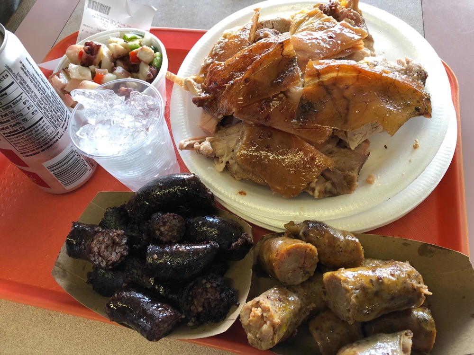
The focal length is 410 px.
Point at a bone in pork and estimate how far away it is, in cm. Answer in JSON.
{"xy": [314, 187], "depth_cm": 33.3}
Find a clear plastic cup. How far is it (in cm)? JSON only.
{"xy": [141, 150], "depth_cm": 32.1}
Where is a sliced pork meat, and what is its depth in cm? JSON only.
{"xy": [359, 97], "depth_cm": 31.1}
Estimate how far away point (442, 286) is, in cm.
29.0
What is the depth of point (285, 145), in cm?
32.7
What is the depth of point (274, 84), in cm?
32.4
